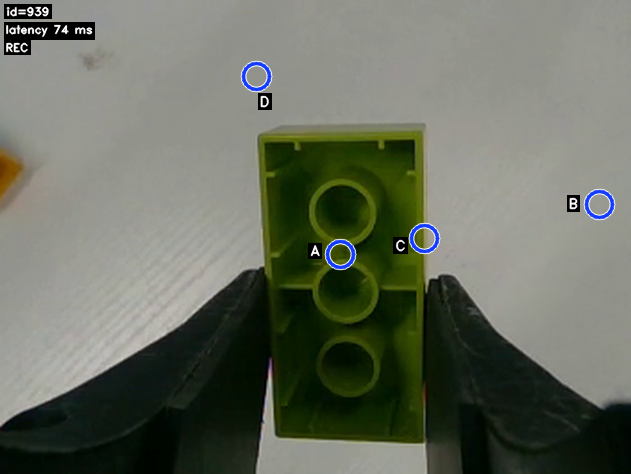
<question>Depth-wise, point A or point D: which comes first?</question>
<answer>point A</answer>
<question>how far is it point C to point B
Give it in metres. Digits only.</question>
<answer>0.257</answer>
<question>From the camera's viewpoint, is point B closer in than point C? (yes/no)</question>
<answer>no</answer>
